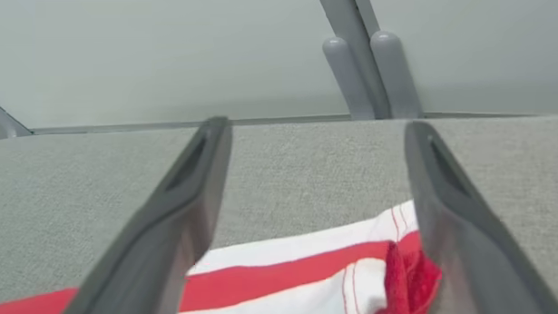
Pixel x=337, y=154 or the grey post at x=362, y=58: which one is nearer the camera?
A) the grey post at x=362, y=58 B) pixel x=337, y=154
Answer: B
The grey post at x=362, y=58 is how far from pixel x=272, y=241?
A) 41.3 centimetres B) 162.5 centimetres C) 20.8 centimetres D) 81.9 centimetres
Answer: A
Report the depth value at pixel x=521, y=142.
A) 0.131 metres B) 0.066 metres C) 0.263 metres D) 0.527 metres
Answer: C
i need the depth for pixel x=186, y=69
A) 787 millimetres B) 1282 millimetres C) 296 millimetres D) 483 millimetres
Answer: A
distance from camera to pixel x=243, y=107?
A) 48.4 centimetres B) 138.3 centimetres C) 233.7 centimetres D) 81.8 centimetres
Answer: D
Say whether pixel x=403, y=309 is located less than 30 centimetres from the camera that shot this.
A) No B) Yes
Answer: B
